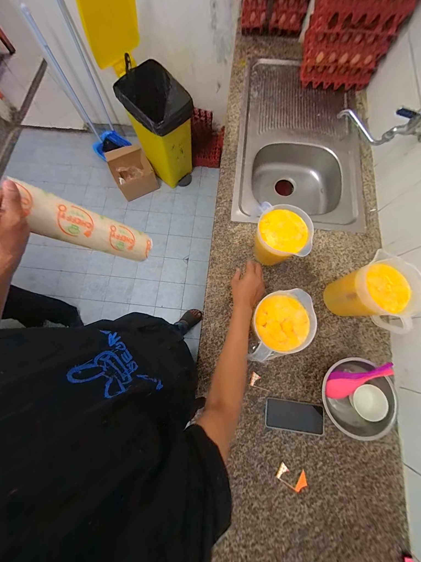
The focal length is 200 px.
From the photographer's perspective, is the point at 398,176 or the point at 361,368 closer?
the point at 361,368

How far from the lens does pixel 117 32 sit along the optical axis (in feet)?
3.444

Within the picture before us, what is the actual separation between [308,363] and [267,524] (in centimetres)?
42.8

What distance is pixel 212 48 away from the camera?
3.930 feet

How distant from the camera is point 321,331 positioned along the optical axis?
0.664m

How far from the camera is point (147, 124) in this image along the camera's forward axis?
1.216 meters

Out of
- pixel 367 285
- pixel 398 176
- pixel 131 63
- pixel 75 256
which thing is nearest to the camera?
pixel 367 285

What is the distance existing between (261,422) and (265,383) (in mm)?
106

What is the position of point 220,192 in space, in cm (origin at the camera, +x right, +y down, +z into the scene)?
(3.9, -34.5, 79.2)

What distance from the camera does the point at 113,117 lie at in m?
1.790

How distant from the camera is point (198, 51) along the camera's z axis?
1.188m

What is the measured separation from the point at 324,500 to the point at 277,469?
0.464 feet

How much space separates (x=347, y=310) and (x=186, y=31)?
5.382 ft

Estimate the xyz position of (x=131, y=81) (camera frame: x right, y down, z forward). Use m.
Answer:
(-0.478, -1.202, 1.226)

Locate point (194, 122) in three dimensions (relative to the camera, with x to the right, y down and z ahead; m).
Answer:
(-0.120, -1.162, 1.488)

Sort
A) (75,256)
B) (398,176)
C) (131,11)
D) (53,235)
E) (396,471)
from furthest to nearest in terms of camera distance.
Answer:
(75,256), (131,11), (398,176), (396,471), (53,235)

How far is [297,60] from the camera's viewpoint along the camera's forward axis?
0.949m

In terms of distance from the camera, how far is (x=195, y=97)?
1.439 m

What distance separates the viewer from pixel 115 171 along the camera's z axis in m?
1.669

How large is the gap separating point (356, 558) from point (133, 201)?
6.903 feet

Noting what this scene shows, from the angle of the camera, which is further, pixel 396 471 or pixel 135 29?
pixel 135 29

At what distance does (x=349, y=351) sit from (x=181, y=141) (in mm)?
1514

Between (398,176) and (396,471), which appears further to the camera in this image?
(398,176)
